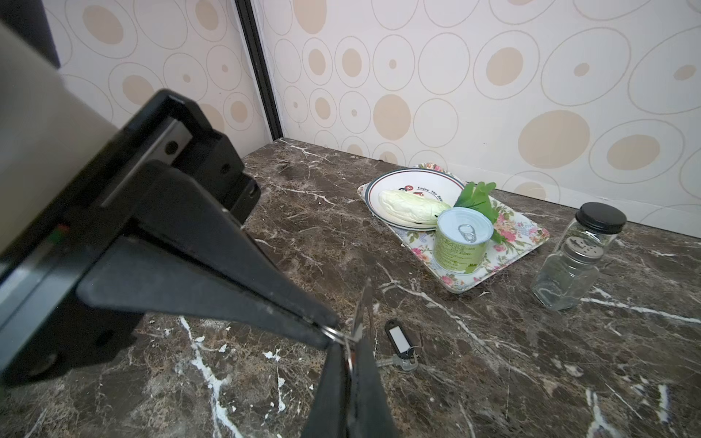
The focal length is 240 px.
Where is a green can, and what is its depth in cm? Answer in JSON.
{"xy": [463, 229], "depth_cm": 34.9}
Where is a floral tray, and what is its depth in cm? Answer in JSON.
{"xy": [522, 231], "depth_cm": 42.0}
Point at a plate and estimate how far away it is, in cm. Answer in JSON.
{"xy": [427, 183], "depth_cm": 53.2}
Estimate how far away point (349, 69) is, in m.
0.619
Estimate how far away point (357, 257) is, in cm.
41.0
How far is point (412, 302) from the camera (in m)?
0.341
